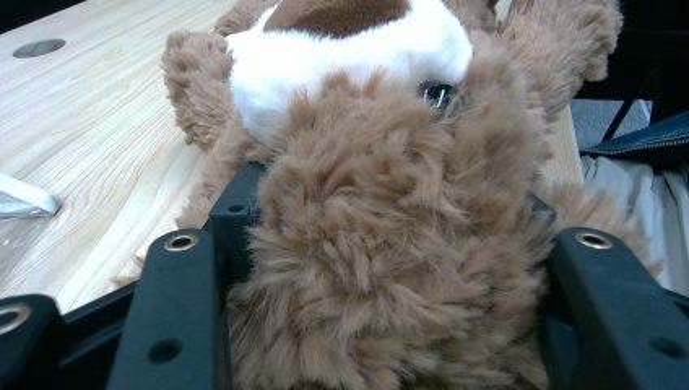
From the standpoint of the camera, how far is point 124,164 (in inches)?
8.97

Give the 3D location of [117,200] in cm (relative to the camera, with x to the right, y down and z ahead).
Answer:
(-13.3, 0.3, 20.5)

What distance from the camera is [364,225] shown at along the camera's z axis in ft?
0.236

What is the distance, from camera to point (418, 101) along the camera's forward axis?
80mm

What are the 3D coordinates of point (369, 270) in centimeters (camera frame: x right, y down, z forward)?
(0.5, 1.5, 7.1)

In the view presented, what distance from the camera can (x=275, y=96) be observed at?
90mm

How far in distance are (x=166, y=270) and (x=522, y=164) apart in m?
0.077

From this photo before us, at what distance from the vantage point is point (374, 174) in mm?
74

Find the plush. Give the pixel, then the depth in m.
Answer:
(382, 268), 0.070 m

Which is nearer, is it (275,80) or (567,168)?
(275,80)

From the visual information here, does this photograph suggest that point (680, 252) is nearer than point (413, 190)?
No

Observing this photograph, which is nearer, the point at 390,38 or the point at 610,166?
the point at 390,38

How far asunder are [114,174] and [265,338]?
0.201 meters

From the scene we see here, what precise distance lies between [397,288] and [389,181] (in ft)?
0.071

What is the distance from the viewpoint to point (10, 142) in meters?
0.253

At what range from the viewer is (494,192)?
0.076 metres

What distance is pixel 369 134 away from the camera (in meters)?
0.077

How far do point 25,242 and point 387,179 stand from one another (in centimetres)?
21.3
